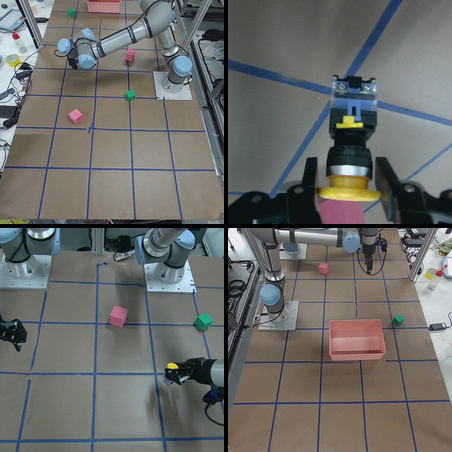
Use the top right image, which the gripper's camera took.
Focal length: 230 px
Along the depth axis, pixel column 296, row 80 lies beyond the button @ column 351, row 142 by 8.8 cm.
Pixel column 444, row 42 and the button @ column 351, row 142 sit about 16.0 cm from each other.
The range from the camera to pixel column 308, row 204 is 9.2 cm.
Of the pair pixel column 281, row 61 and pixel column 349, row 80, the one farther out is pixel column 281, row 61.
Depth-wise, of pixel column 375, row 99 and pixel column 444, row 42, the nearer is pixel column 375, row 99.
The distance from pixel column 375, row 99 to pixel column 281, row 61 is 10.4 cm.
